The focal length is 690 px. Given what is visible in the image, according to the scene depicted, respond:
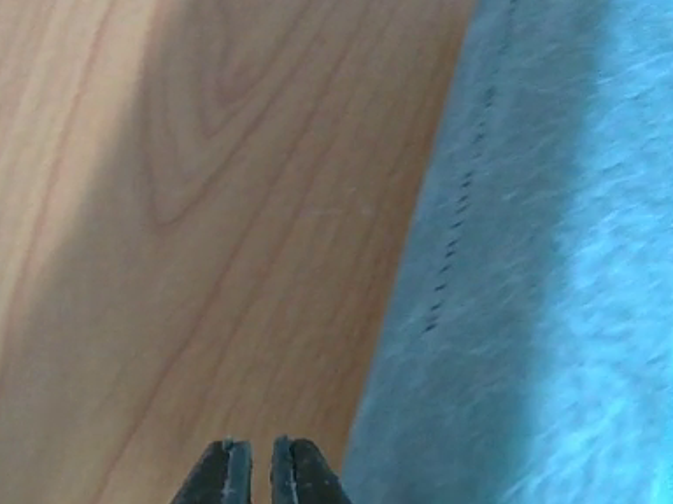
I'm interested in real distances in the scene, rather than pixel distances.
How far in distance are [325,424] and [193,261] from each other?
0.153ft

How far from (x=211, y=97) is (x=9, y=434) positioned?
90 millimetres

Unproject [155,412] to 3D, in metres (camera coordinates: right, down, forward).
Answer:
(-0.039, 0.035, 0.146)

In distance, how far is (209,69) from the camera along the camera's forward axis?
0.550ft

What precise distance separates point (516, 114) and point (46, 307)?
0.348 ft

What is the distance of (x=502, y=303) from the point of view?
8.4 cm

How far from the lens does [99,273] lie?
0.151 meters

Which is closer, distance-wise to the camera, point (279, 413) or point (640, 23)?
point (640, 23)

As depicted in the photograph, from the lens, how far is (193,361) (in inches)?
5.91

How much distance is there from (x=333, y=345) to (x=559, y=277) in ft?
0.276

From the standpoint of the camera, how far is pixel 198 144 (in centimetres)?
16.2

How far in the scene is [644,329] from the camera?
0.260ft

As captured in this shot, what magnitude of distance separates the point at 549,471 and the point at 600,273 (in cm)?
2.2

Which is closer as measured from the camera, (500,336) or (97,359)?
(500,336)

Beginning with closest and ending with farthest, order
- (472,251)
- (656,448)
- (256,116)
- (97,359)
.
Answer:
(656,448) < (472,251) < (97,359) < (256,116)

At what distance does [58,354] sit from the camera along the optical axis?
0.145 meters

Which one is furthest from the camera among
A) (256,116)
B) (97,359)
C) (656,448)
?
(256,116)

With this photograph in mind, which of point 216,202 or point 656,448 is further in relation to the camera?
point 216,202

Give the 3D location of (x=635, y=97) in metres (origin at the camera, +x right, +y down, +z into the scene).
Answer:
(0.036, -0.019, 0.086)

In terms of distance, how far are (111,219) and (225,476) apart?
0.295ft

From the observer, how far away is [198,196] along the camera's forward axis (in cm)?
15.9

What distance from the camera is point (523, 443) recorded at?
73 millimetres

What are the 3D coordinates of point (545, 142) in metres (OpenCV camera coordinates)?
(0.026, -0.014, 0.090)
